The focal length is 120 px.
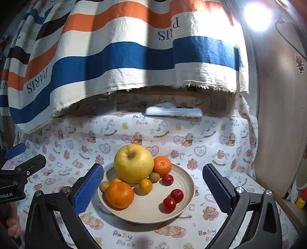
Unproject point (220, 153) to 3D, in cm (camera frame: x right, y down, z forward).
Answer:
(18.3, 7.7, 28.2)

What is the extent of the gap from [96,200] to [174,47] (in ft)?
1.210

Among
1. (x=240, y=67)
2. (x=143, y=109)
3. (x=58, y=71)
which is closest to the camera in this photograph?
(x=58, y=71)

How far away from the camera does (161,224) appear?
14.1 cm

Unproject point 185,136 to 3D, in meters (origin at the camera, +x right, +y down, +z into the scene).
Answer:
(0.082, 0.031, 0.296)

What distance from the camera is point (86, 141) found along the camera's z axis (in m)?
0.304

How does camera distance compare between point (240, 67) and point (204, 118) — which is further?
point (204, 118)

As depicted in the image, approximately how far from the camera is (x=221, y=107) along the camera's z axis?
30.0 cm

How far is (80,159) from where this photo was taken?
30.6 cm

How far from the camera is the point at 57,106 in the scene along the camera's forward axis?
182 millimetres

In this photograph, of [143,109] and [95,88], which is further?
[143,109]

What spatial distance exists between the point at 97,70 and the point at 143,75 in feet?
0.361

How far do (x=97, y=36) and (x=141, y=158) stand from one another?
12.22 inches

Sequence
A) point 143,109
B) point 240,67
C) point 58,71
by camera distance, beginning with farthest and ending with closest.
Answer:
point 143,109
point 240,67
point 58,71

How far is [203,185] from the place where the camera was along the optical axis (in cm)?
22.9

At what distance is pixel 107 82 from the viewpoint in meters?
0.221

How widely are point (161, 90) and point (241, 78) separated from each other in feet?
0.932

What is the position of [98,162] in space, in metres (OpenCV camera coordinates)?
(-0.160, 0.109, 0.306)

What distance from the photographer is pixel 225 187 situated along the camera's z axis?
0.063m

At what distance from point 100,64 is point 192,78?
19.9 centimetres

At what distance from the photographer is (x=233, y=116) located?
31.7 cm

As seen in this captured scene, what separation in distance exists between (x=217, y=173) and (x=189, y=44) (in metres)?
0.239

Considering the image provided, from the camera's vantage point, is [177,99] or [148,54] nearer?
[148,54]
